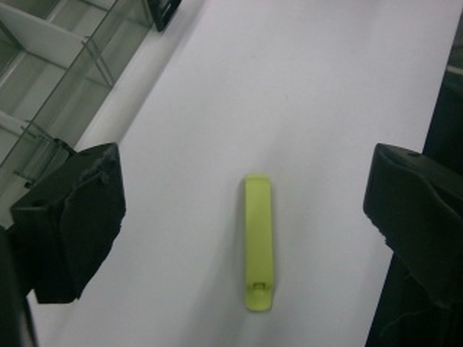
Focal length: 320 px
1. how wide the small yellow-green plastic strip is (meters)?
0.014 meters.
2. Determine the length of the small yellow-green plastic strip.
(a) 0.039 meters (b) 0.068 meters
b
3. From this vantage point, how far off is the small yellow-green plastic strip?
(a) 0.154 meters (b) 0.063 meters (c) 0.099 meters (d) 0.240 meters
a
